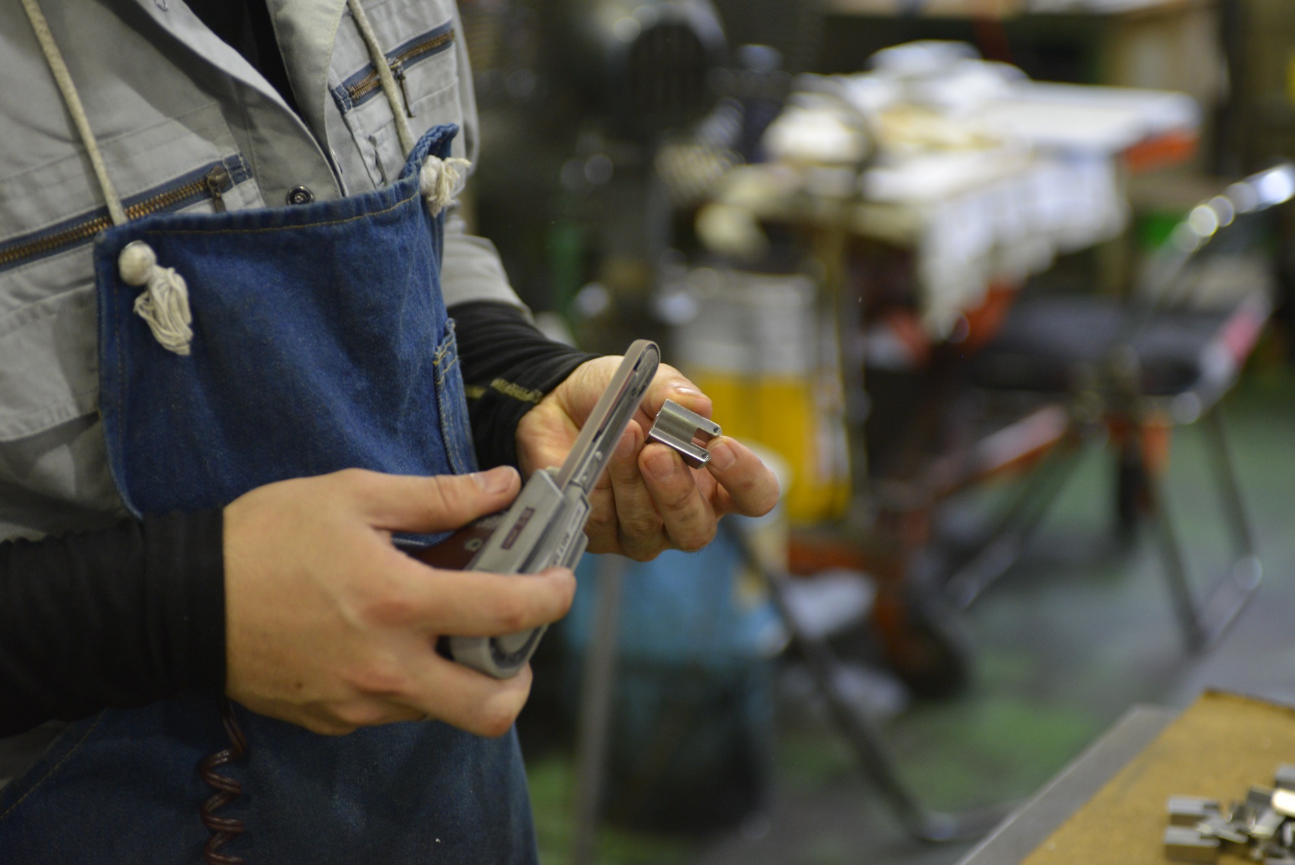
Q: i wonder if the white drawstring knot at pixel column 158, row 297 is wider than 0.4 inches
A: Yes.
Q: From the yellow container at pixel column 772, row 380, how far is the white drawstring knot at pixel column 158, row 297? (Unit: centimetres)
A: About 153 centimetres apart.
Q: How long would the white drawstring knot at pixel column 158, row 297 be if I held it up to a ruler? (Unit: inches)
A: My estimate is 2 inches.
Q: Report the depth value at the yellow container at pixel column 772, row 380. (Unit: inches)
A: Approximately 89 inches.
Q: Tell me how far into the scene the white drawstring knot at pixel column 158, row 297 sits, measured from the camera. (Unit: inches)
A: Close to 31 inches.
